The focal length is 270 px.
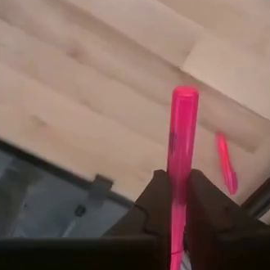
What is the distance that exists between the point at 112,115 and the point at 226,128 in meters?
0.133

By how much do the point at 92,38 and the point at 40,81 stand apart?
0.082m

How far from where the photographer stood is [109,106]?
31.0 cm

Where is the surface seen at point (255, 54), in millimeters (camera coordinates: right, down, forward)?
(117, -79, 254)

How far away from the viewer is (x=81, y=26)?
0.889 ft

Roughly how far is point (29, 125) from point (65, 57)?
0.107 meters

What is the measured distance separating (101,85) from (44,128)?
9.8cm

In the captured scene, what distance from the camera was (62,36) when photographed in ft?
0.915

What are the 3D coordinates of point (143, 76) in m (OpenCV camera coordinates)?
(0.009, -0.063, 0.285)

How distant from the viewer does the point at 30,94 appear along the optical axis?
12.61 inches

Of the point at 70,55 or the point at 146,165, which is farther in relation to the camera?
the point at 146,165

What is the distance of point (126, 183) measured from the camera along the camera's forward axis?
14.30 inches

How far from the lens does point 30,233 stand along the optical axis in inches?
17.53

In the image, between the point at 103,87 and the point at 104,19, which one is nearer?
the point at 104,19

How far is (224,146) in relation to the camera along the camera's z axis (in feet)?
0.999

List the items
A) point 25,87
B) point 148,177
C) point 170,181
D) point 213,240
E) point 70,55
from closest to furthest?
point 213,240
point 170,181
point 70,55
point 25,87
point 148,177

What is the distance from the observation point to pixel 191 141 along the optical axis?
0.097m

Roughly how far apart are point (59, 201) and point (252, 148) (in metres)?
0.282

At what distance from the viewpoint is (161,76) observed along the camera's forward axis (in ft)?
0.923

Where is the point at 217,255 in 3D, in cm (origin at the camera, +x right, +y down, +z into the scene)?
(1.9, 2.8, 6.1)

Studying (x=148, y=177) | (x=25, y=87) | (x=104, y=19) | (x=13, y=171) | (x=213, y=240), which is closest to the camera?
(x=213, y=240)

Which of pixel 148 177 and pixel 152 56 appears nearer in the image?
pixel 152 56

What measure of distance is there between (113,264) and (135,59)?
26.0 centimetres
